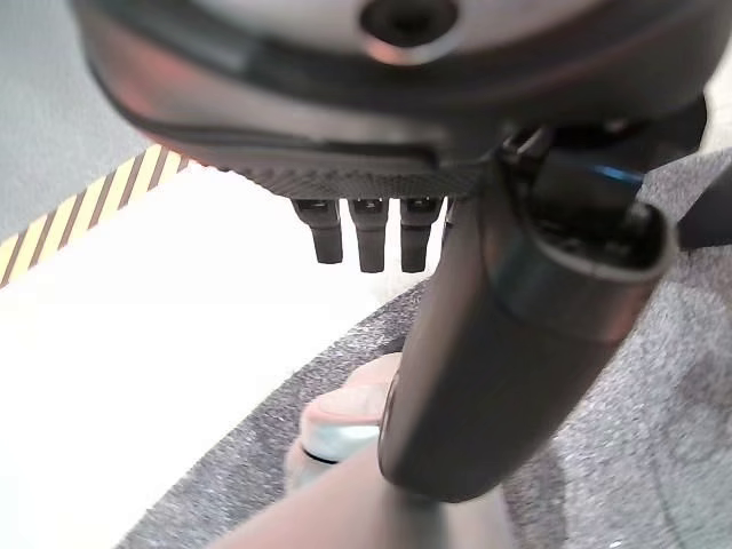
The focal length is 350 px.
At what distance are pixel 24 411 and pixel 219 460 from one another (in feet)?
1.078

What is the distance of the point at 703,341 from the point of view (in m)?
0.483

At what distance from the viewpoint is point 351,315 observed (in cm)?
53.3

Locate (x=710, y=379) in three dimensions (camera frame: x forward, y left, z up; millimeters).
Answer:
(471, -449, -125)

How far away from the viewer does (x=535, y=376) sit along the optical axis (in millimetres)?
65

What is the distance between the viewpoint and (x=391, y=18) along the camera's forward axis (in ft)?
0.142

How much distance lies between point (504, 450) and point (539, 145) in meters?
0.066

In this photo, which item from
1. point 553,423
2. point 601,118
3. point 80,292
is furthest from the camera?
point 80,292

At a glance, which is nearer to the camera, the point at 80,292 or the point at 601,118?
the point at 601,118

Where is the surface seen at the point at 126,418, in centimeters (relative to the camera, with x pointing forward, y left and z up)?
(51.9, 38.4, -19.4)

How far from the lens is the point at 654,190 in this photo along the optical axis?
53.1 cm

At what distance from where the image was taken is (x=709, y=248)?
508 millimetres

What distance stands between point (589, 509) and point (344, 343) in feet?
1.284

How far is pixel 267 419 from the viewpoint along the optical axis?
505 mm

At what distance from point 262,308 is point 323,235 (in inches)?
16.99

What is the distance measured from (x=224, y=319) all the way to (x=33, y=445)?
0.338 meters

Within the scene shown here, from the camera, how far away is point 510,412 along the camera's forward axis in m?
0.072

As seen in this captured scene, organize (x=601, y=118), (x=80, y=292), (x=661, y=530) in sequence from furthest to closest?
(x=80, y=292), (x=661, y=530), (x=601, y=118)

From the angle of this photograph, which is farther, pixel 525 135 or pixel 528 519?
pixel 528 519

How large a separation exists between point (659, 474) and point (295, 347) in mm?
525

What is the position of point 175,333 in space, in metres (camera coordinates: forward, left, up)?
(0.549, 0.327, -0.072)

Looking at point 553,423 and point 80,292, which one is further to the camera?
point 80,292

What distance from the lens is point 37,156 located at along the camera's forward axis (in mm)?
637
